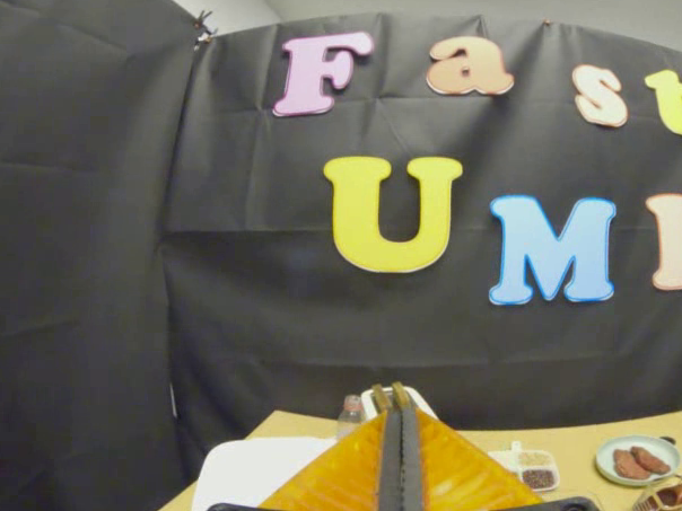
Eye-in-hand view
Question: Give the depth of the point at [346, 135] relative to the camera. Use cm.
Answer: 96.9 centimetres

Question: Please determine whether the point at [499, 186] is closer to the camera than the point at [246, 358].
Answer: Yes

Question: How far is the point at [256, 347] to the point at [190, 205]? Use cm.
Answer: 52.9 centimetres

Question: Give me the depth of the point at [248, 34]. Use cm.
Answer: 108.8 centimetres

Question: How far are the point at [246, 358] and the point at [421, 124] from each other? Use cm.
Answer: 90.9 centimetres

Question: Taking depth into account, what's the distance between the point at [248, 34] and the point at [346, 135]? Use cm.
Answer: 68.5 centimetres

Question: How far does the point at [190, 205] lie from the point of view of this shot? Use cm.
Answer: 105.6 centimetres

